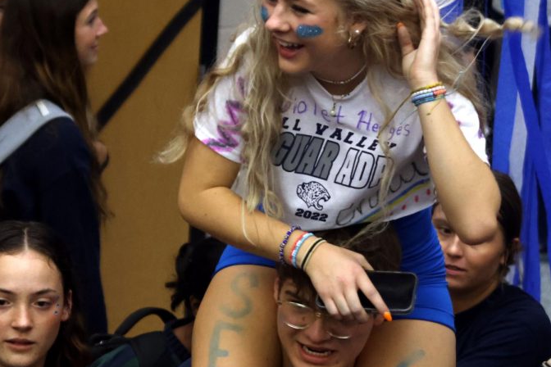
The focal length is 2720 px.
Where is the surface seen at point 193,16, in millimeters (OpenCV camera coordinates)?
(-302, -618, 10064)

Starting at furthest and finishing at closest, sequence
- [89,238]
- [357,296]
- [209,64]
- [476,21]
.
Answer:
1. [209,64]
2. [89,238]
3. [476,21]
4. [357,296]

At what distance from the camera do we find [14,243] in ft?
20.8

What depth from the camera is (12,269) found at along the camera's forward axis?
246 inches

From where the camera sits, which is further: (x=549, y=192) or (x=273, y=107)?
(x=549, y=192)

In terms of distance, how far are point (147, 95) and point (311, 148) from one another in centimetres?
481

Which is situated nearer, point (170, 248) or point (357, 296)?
point (357, 296)

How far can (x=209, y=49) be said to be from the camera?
10.1 meters

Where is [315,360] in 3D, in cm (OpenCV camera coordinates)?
(8, 35, 531)

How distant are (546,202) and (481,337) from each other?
0.54m

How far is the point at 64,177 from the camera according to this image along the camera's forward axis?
24.4 feet

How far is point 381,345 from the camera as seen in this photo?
541 cm

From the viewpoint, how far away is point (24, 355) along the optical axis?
20.1 feet

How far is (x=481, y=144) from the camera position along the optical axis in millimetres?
5172

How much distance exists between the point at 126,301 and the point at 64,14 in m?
2.80

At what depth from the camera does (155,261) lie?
10334mm

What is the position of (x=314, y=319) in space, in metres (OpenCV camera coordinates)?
(0.08, 0.26, 5.23)

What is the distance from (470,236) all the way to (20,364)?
1596 millimetres

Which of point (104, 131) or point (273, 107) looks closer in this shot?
point (273, 107)

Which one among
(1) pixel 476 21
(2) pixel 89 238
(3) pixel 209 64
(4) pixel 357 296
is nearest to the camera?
(4) pixel 357 296

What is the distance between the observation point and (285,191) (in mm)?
5360

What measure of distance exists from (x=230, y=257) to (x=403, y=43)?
722mm

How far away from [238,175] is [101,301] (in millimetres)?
2360
